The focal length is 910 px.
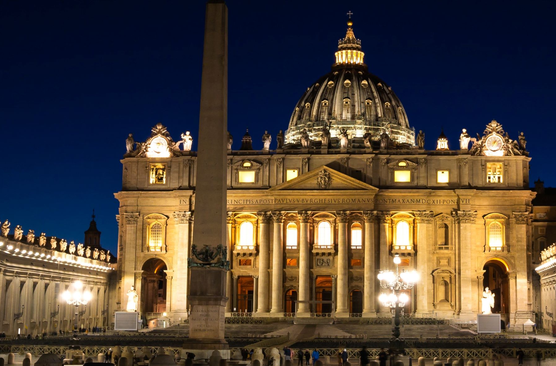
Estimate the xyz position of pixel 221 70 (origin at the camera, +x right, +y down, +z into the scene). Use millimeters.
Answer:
(-2195, -4339, 35324)

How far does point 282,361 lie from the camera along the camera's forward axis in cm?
3977

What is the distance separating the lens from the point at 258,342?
1921 inches

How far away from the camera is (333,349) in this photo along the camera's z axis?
151ft

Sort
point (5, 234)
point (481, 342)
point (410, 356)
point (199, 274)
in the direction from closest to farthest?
1. point (199, 274)
2. point (410, 356)
3. point (481, 342)
4. point (5, 234)

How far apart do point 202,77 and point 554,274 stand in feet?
169

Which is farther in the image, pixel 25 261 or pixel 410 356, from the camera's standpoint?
pixel 25 261

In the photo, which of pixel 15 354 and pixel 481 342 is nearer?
pixel 15 354

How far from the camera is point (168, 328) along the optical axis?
75.2 metres

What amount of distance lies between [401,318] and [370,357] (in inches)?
1394

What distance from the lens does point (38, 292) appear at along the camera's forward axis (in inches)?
2823

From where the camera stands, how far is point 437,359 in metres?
39.3

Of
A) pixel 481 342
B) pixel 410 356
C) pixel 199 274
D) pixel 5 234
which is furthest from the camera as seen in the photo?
pixel 5 234

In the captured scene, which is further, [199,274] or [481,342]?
[481,342]

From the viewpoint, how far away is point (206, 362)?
34883 mm

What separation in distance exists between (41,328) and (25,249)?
325 inches

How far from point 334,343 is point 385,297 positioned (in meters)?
7.82

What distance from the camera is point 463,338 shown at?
60885mm

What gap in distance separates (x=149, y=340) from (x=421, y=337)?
2359 centimetres

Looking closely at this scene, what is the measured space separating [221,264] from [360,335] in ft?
112

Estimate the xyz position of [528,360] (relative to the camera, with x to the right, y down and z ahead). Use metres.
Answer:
(12.39, 8.80, 44.58)

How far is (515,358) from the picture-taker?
47303 mm

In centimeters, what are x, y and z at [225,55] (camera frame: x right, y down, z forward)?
(-205, -500, 3591)
